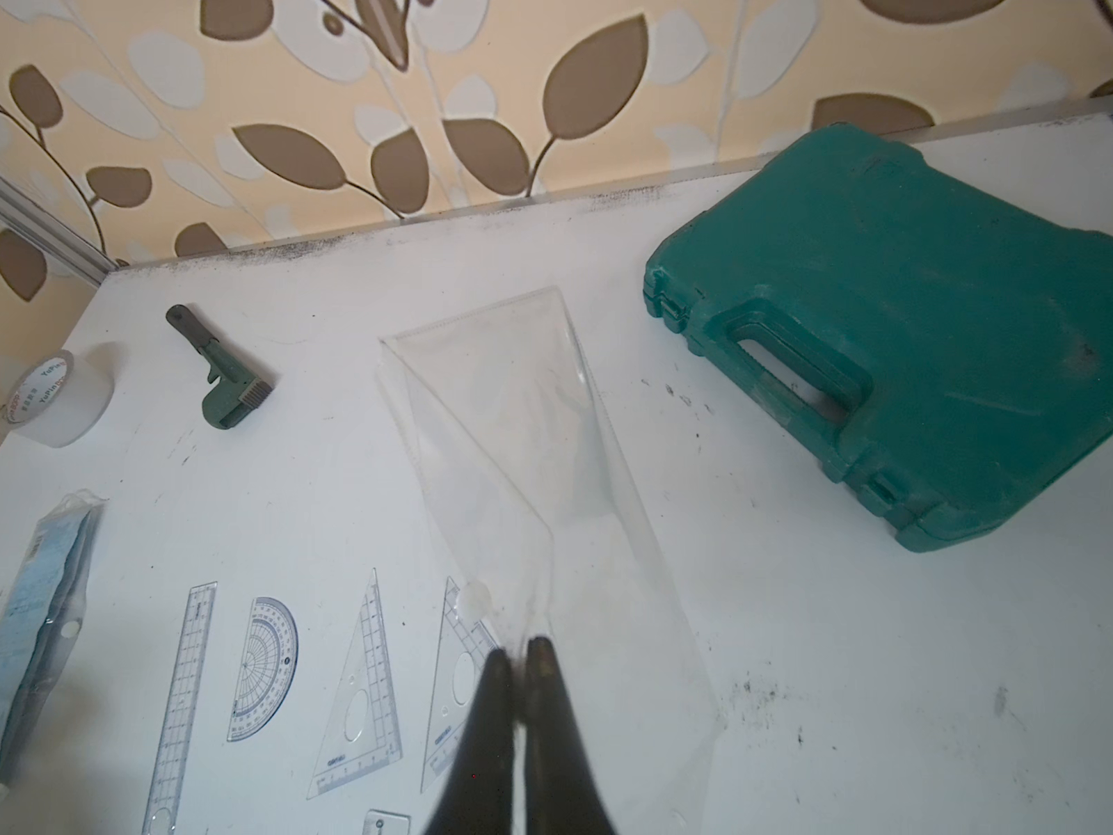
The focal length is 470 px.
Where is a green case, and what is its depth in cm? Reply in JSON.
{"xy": [974, 323], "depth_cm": 26.2}
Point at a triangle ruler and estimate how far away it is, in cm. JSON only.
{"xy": [362, 737], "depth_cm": 31.0}
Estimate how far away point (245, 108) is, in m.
0.474
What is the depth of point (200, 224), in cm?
61.1
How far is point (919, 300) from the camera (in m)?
0.277
